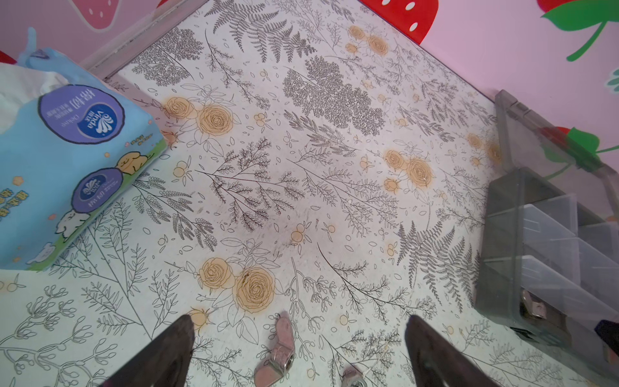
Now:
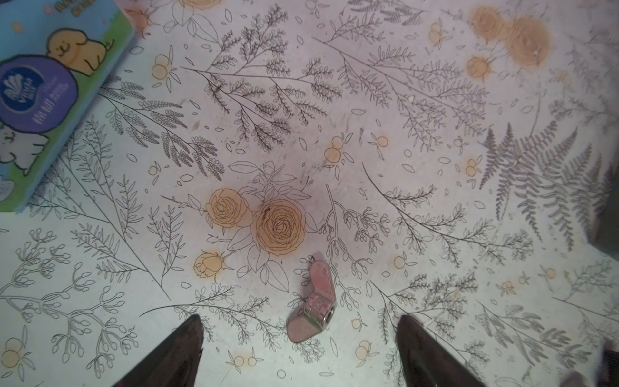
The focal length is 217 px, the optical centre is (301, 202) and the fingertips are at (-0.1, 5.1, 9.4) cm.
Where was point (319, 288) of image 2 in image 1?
[282, 340]
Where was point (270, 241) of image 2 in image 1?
[247, 301]
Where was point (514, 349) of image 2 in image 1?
out of view
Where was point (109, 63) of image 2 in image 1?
[145, 165]
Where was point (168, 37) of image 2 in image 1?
[188, 150]
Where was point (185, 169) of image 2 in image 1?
[187, 241]
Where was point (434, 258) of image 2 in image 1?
[369, 317]
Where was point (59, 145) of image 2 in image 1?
[92, 219]
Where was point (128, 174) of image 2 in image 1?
[141, 243]
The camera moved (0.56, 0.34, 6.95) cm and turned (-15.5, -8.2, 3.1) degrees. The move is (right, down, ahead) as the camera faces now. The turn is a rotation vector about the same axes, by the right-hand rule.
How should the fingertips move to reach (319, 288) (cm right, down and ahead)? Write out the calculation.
In image 1: (282, 340)
Lens distortion: small, but non-square pixels can throw off triangulation
Estimated depth ≈ 15.3 cm
Right of the camera ≈ 1.3 cm
Down from the camera ≈ 5.7 cm
Offset = (right, down, depth) − fingertips = (1.3, 5.7, 15.3) − (-0.1, 5.1, 9.4) = (1.4, 0.6, 5.9) cm
Between the fingers? no
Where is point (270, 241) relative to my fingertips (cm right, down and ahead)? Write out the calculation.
In image 1: (247, 301)
Lens distortion: small
Without the rotation = (247, 301) rotated by (15.5, 8.2, -3.1) degrees = (285, 237)
Parallax in x = 285 − 270 = 15 px
Pixels from centre = 285 − 301 = -16 px
Depth = (focal length × move right − pixels from centre × move ahead) ÷ parallax = (217 × 0.56 − (-16) × 6.95) ÷ 15 = (121.52 − (-111.2)) ÷ 15 = 232.72 ÷ 15 = 15.5 cm
Right of the camera ≈ -2.2 cm
Down from the camera ≈ 2.6 cm
Offset = (right, down, depth) − fingertips = (-2.2, 2.6, 15.5) − (-0.1, 5.1, 9.4) = (-2.1, -2.5, 6.1) cm
Between the fingers? no
